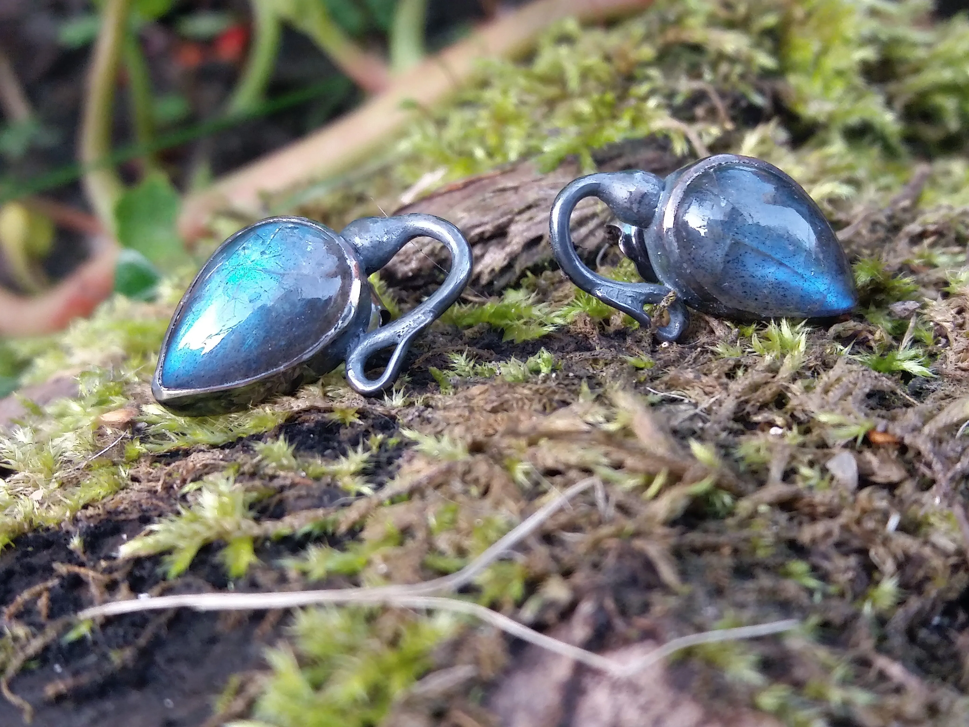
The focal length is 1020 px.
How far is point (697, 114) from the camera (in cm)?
8.7
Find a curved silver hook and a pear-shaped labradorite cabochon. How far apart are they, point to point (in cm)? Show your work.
Curved silver hook: at (425, 313), depth: about 6.5 cm
Pear-shaped labradorite cabochon: at (749, 244), depth: about 6.3 cm
Gap in the image plane: about 2.0 cm
Depth gap = 6.5 - 6.3 = 0.2 cm
Total distance = sqrt(gap in the image plane^2 + depth gap^2) = sqrt(2.0^2 + 0.2^2) = 2.0 cm
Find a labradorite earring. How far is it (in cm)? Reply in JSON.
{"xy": [294, 310], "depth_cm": 6.3}
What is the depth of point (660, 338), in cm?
6.7
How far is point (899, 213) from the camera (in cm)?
8.0
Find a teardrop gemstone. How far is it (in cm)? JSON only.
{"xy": [258, 305], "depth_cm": 6.2}
